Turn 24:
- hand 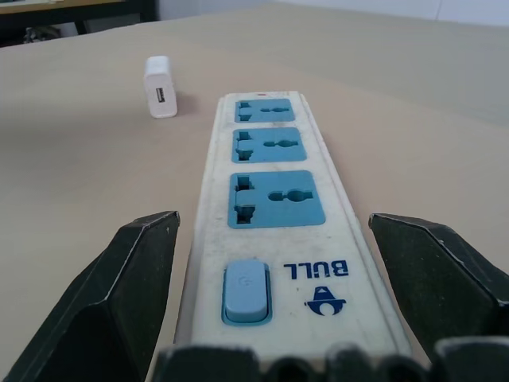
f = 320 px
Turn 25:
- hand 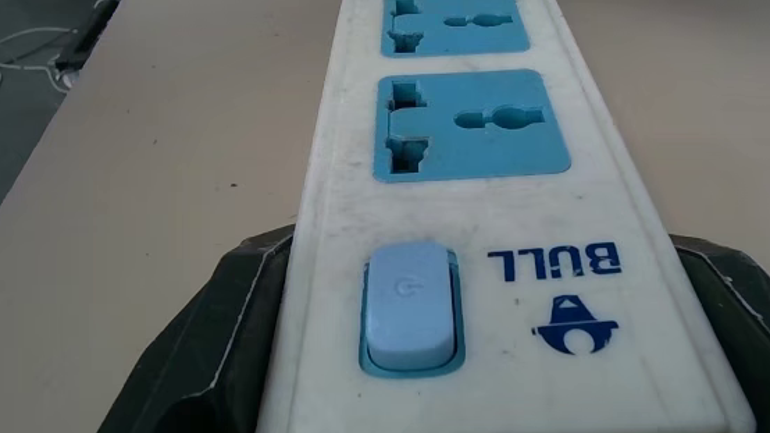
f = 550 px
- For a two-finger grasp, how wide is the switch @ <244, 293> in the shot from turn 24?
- 1.1 centimetres
